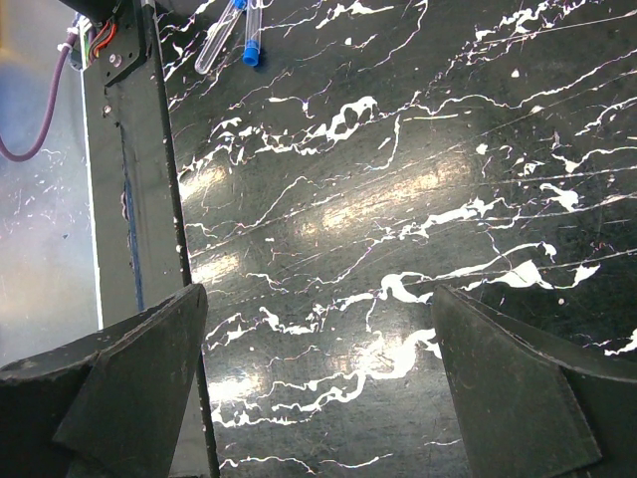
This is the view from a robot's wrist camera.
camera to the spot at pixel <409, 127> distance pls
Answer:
264 millimetres
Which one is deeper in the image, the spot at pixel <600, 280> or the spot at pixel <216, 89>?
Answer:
the spot at pixel <216, 89>
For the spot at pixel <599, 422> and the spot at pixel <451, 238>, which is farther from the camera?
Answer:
the spot at pixel <451, 238>
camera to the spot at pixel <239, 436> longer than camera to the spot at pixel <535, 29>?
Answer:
yes
